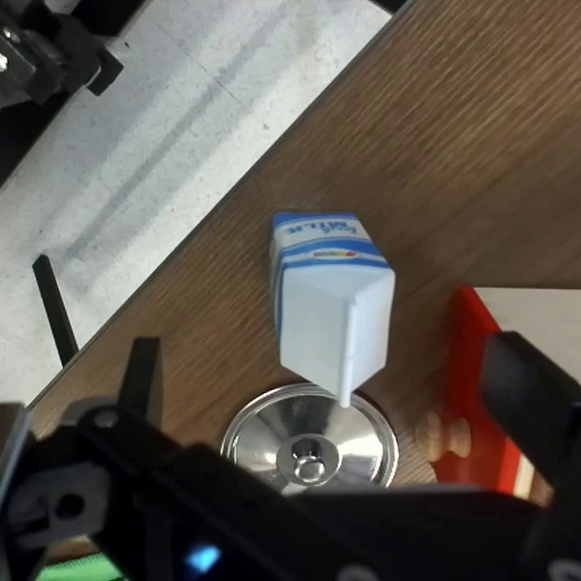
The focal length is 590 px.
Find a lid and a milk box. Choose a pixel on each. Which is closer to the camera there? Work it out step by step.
Lid: pixel (306, 442), depth ≈ 33.0 cm
Milk box: pixel (331, 269), depth ≈ 21.3 cm
Compare the depths: 21.3 < 33.0
Closer to the camera: milk box
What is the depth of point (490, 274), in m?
0.289
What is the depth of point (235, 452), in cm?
33.4
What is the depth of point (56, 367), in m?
1.180
